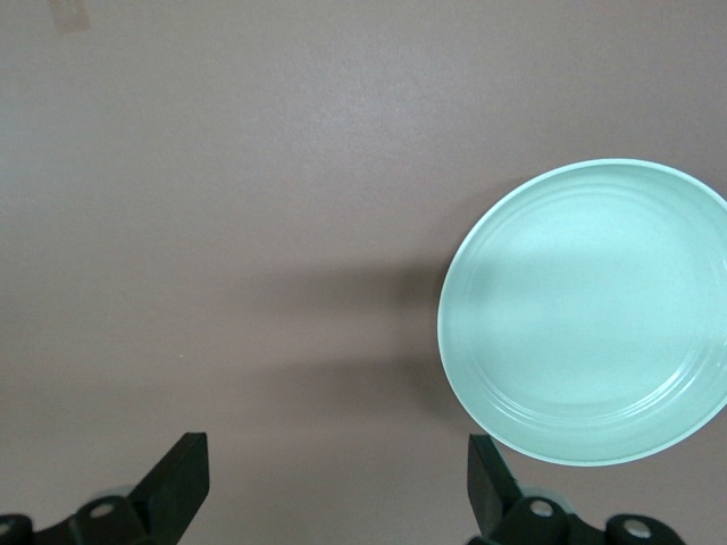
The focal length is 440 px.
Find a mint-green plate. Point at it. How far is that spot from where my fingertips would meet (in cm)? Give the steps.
Where the fingertips would meet: at (339, 443), depth ≈ 16.4 cm
Mint-green plate: at (584, 301), depth ≈ 28.9 cm
Forward = object depth - fingertip depth = 28.9 - 16.4 = 12.5 cm
Right of the fingertips ≈ 15.4 cm
Down from the fingertips ≈ -4.6 cm
Distance = √(forward² + right² + down²) = √(12.5² + 15.4² + (-4.6)²) = 20.4 cm
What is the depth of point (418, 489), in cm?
32.7
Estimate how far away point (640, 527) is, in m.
0.09
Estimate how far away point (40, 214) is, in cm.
30.3
